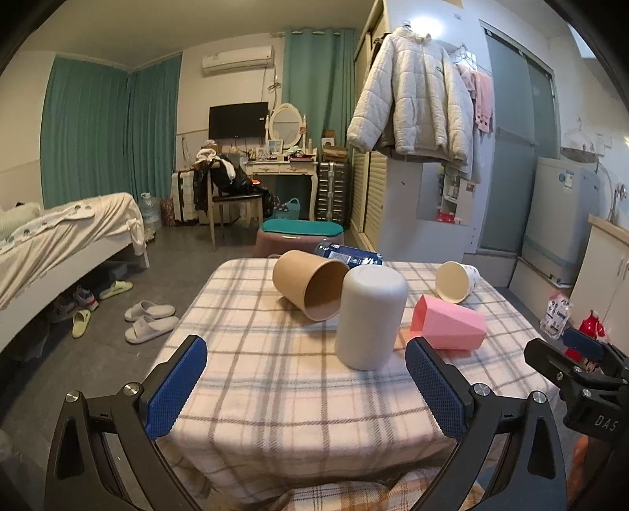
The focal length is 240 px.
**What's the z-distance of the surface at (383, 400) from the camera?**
Roughly 0.21 metres

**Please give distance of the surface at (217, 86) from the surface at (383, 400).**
Roughly 3.31 metres

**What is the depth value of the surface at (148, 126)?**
Roughly 2.43 metres

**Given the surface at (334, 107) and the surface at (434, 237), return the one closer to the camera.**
The surface at (434, 237)

